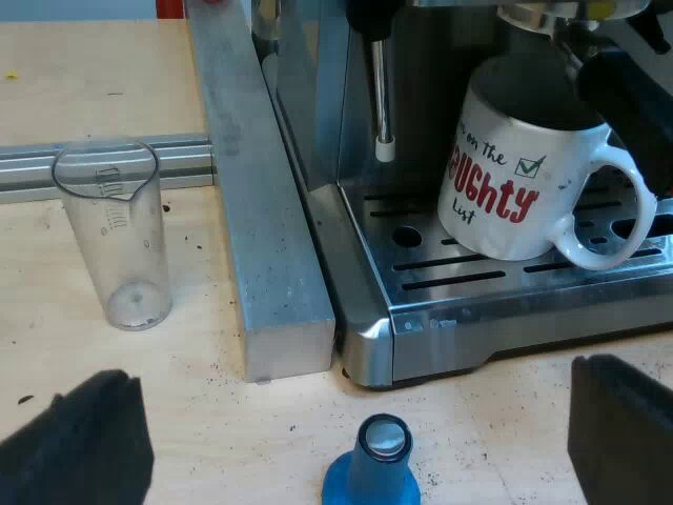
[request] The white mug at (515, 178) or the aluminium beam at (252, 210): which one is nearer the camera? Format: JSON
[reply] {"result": "white mug"}
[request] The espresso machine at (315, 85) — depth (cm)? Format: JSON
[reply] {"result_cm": 38}
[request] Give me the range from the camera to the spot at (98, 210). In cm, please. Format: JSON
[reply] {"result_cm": 33}
